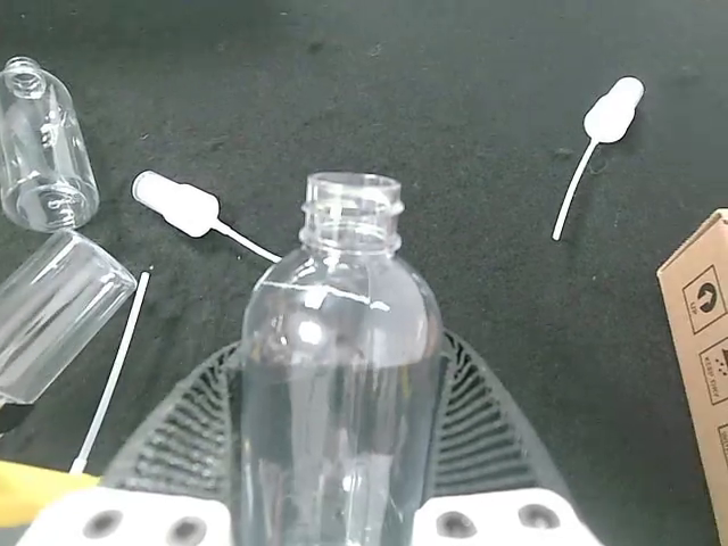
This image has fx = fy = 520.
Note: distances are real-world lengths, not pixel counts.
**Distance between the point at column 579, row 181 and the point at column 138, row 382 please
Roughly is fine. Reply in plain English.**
Approximately 23 cm.

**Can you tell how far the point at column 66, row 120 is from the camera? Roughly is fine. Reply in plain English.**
Looks like 28 cm.

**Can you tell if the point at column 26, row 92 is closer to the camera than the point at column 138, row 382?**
No.

